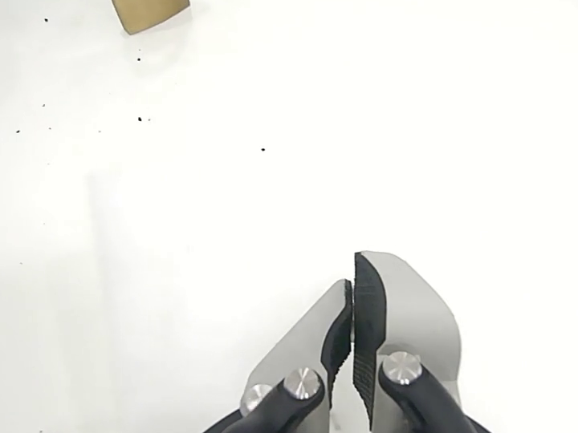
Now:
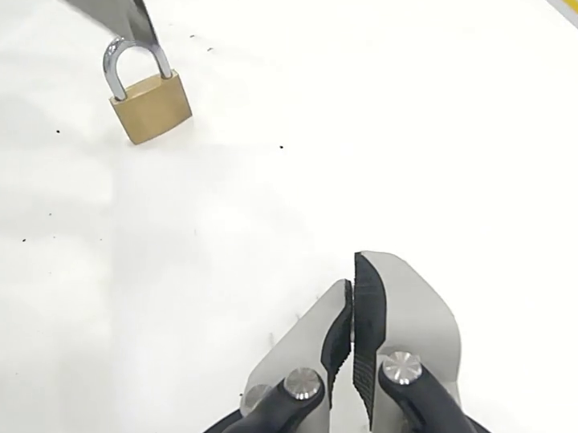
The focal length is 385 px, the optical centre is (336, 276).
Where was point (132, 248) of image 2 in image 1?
[132, 142]
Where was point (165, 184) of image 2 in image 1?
[164, 77]
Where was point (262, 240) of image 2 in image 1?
[270, 137]
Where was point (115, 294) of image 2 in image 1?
[116, 189]
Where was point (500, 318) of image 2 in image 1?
[510, 221]
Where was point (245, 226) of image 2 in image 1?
[251, 122]
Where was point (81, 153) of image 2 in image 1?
[70, 44]
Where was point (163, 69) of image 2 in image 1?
out of view
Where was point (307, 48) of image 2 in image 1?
out of view
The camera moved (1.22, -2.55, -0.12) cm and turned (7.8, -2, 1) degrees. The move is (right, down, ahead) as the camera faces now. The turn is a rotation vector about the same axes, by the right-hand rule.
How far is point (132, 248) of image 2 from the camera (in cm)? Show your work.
Match in image 1: (132, 142)
Lens distortion: too large to triangulate
Depth by eye ≈ 21.1 cm
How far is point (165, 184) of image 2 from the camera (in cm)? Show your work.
Match in image 1: (164, 77)
Lens distortion: too large to triangulate
Depth by eye ≈ 23.3 cm
